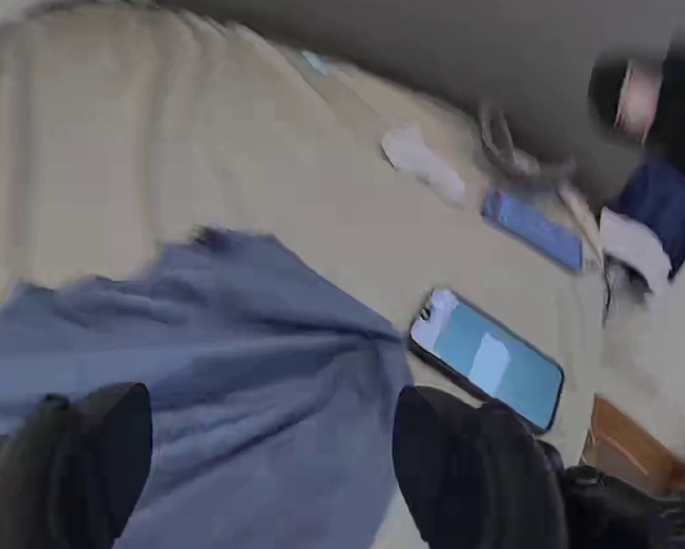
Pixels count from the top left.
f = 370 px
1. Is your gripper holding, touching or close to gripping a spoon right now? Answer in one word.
No
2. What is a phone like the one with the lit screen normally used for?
It is normally used for calling, messaging and using apps.
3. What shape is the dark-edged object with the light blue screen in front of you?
A rectangle with rounded corners
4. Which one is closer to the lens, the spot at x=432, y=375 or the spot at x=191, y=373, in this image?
spot at x=191, y=373
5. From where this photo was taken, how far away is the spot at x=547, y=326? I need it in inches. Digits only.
14.5
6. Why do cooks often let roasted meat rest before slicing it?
Resting helps the meat keep more of its juices when it is cut.
